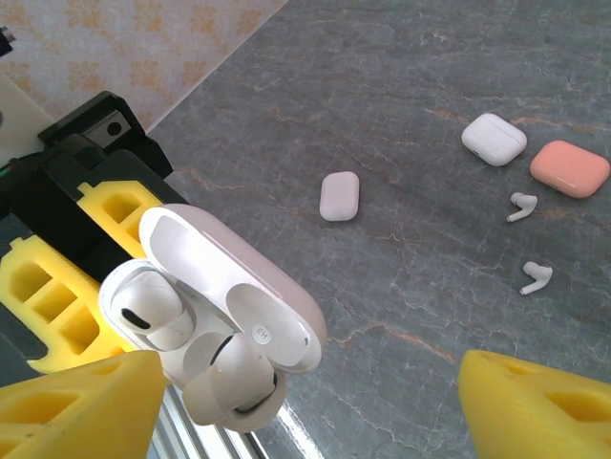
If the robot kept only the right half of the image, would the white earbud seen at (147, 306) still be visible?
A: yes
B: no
B
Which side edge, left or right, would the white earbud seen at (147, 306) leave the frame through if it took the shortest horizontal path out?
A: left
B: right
A
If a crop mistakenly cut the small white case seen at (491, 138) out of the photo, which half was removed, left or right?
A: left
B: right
B
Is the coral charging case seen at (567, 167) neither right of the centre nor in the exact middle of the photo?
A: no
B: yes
A
